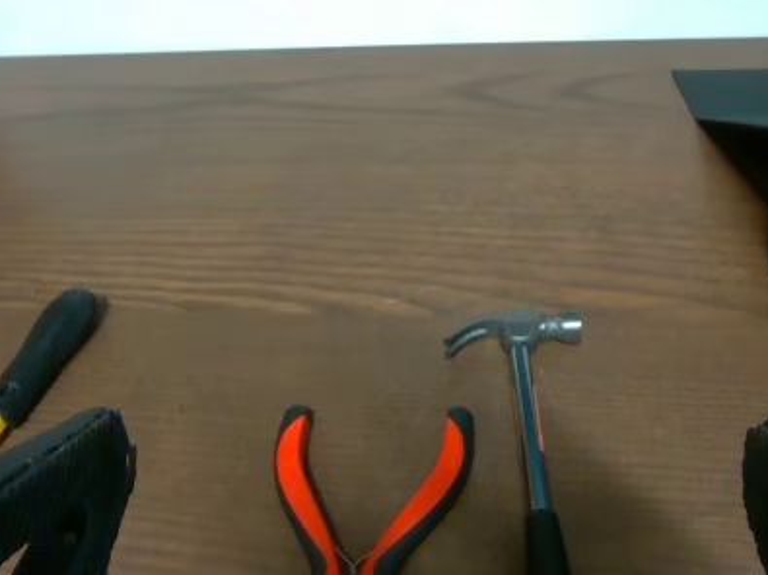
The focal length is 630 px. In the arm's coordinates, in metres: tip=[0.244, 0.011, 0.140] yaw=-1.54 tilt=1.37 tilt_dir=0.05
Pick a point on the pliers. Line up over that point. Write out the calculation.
Pliers: at (432, 500)
Spot straight below the gripper: below the picture
Offset right in the picture ≈ -0.010 m
Offset up in the picture ≈ 0.069 m
Picture right, in the arm's axes = (cos(yaw), sin(yaw)) = (cos(-1.54), sin(-1.54)) = (0.031, -1.000)
Picture up, in the arm's axes = (-sin(yaw), cos(yaw)) = (1.000, 0.031)
Move = offset right × picture right + offset up × picture up = -0.010 × (0.031, -1.000) + 0.069 × (1.000, 0.031) = (0.069, 0.012) m
Goal = tip + move = (0.244, 0.011) + (0.069, 0.012) = (0.313, 0.023) m
Distance to move = √(0.069² + 0.012²) = 0.070 m
Lined up already (within 0.02 m)? 0.070 ≥ 0.02, so no
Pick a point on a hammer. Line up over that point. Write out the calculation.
Hammer: at (523, 329)
Spot straight below the gripper: below the picture
Offset right in the picture ≈ 0.033 m
Offset up in the picture ≈ 0.153 m
Picture right, in the arm's axes = (cos(yaw), sin(yaw)) = (cos(-1.54), sin(-1.54)) = (0.031, -1.000)
Picture up, in the arm's axes = (-sin(yaw), cos(yaw)) = (1.000, 0.031)
Move = offset right × picture right + offset up × picture up = 0.033 × (0.031, -1.000) + 0.153 × (1.000, 0.031) = (0.154, -0.028) m
Goal = tip + move = (0.244, 0.011) + (0.154, -0.028) = (0.398, -0.017) m
Distance to move = √(0.154² + (-0.028)²) = 0.157 m
Lined up already (within 0.02 m)? 0.157 ≥ 0.02, so no
